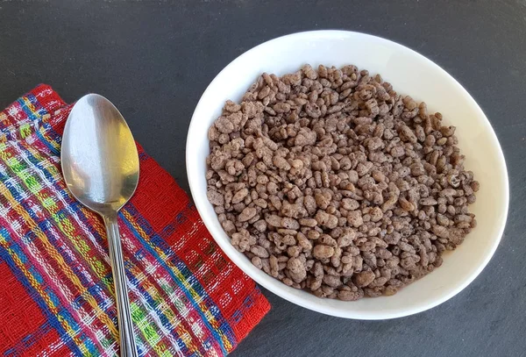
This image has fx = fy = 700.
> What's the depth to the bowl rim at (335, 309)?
Approx. 32.5 cm
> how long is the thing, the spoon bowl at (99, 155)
Approx. 6.2 cm
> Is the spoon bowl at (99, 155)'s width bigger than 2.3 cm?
Yes
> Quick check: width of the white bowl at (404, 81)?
Approx. 16.7 cm
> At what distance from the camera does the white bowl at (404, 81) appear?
Approx. 38.3 cm
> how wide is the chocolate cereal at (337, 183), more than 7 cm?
Yes
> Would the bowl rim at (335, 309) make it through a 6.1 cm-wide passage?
No
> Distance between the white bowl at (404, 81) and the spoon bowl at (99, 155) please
Approx. 16.9 cm
